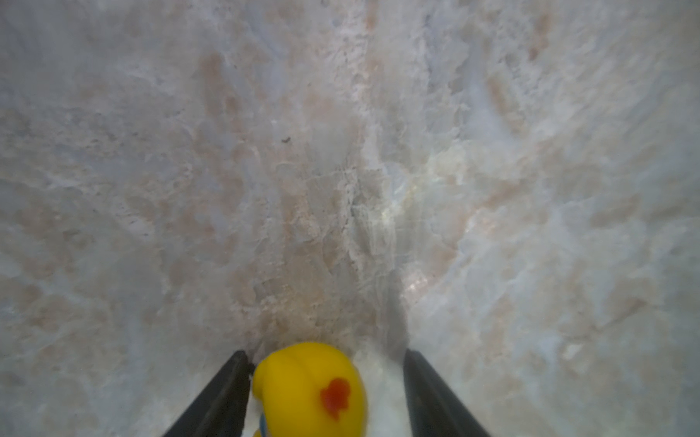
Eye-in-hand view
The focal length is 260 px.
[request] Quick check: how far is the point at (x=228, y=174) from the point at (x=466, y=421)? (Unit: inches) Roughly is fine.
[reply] Just about 4 inches.
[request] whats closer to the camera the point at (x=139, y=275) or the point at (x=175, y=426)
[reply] The point at (x=175, y=426) is in front.
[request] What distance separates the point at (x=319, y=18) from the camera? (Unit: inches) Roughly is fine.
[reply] 3 inches or so.
